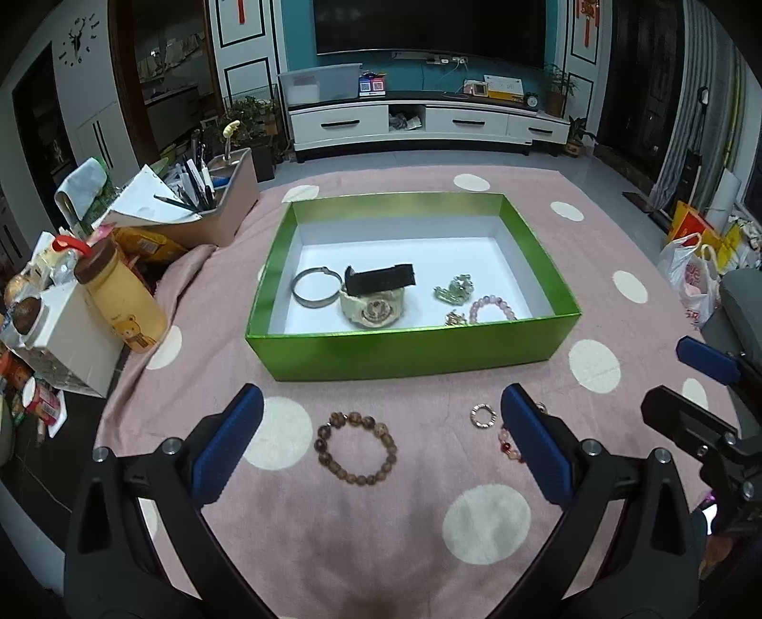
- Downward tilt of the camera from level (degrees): 51
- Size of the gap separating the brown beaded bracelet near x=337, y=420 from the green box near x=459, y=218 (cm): 3.1
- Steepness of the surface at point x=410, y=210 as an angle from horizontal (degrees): 88
